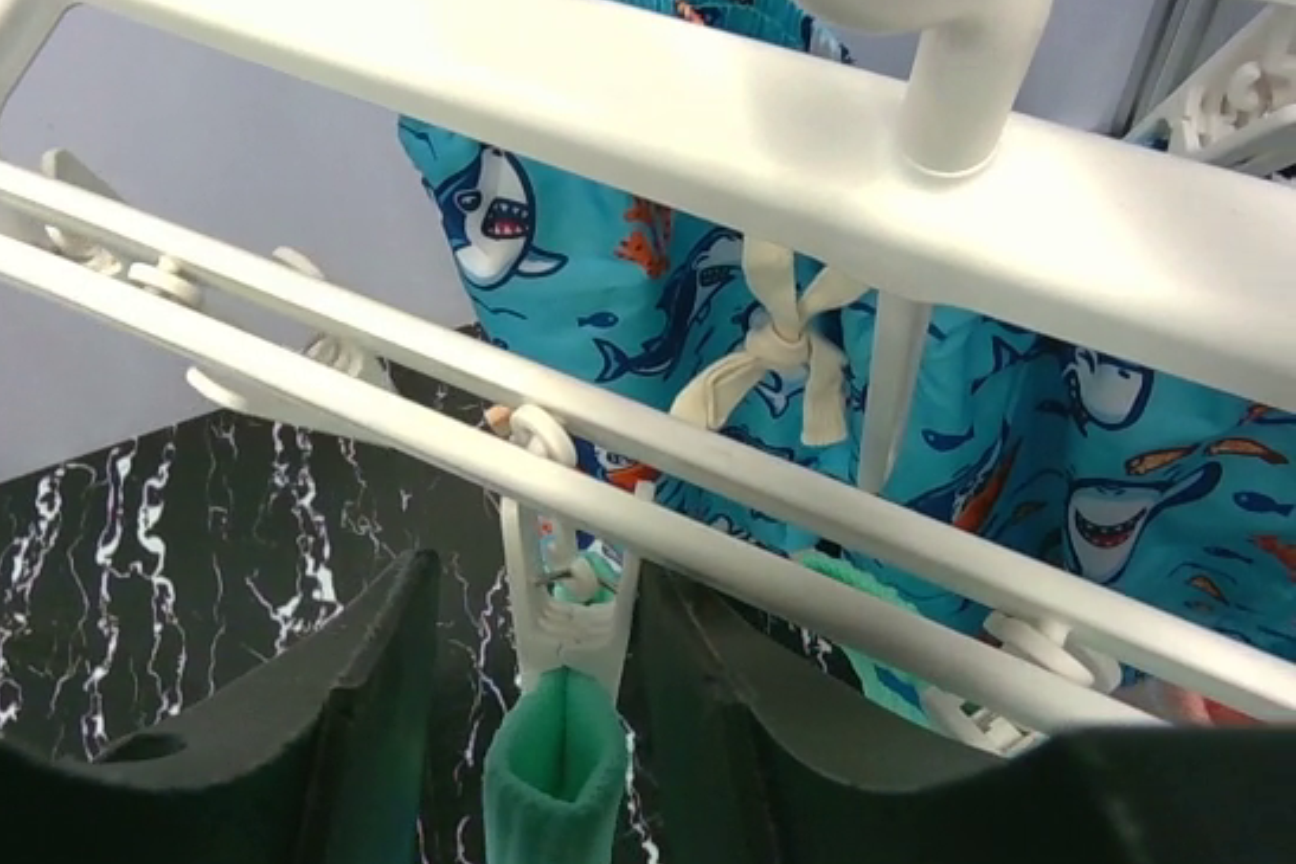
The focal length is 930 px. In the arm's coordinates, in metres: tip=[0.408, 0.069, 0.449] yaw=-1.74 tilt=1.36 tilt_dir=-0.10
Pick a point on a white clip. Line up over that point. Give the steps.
White clip: pixel (562, 633)
Going straight down, the gripper lands at: (536, 575)
Offset right in the image ≈ 0.003 m
Offset up in the image ≈ -0.009 m
Image right, in the arm's axes = (cos(yaw), sin(yaw)) = (cos(-1.74), sin(-1.74)) = (-0.168, -0.986)
Image up, in the arm's axes = (-sin(yaw), cos(yaw)) = (0.986, -0.168)
Move = offset right × image right + offset up × image up = 0.003 × (-0.168, -0.986) + (-0.009) × (0.986, -0.168) = (-0.009, -0.001) m
Goal = tip + move = (0.408, 0.069) + (-0.009, -0.001) = (0.399, 0.068) m
Length of the move = √((-0.009)² + (-0.001)²) = 0.009 m
Lined up before moving (within 0.02 m)? 0.009 < 0.02, so yes
